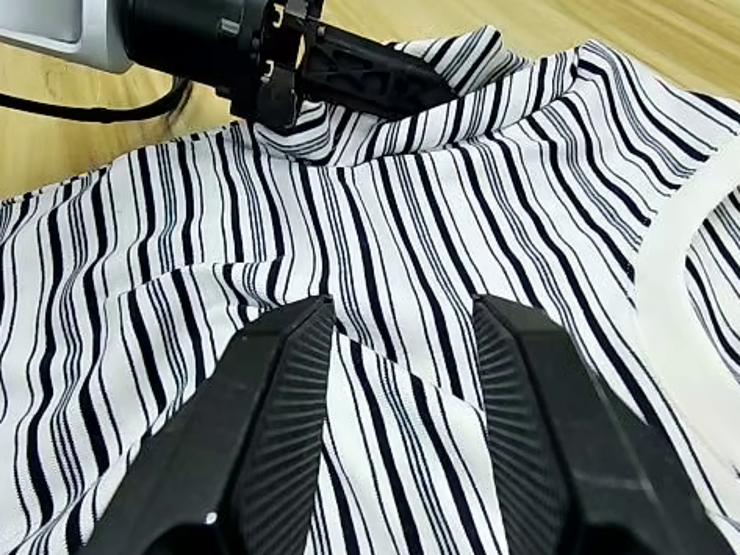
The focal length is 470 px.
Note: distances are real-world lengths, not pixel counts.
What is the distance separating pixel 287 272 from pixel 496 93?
0.419 feet

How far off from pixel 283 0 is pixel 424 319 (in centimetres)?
13.2

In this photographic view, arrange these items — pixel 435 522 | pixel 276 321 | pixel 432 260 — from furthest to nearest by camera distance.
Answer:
1. pixel 432 260
2. pixel 435 522
3. pixel 276 321

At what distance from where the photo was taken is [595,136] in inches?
8.05

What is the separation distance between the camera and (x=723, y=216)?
16.8cm

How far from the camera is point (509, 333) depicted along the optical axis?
0.075 metres

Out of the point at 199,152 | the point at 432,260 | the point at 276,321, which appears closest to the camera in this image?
the point at 276,321

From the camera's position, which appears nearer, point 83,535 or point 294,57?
point 83,535

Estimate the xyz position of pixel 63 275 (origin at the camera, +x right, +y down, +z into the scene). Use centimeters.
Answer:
(-12.9, -0.1, 21.4)

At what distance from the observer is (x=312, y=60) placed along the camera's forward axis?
0.200m

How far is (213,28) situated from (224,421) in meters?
0.169

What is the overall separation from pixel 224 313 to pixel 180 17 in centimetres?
11.0

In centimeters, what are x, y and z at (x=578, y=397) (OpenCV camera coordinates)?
(2.8, 1.6, 6.1)

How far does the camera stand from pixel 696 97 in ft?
0.649

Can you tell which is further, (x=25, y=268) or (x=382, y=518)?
(x=25, y=268)

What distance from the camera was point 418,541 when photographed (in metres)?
0.130

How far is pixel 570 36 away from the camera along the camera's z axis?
265 mm

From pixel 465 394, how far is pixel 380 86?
13.8 cm

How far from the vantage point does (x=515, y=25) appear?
280mm

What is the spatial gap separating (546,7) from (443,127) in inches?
5.64

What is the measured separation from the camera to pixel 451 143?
220 mm

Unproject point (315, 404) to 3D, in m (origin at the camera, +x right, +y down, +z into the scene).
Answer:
(-0.010, 0.023, 0.086)

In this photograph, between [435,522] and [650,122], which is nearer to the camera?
[435,522]
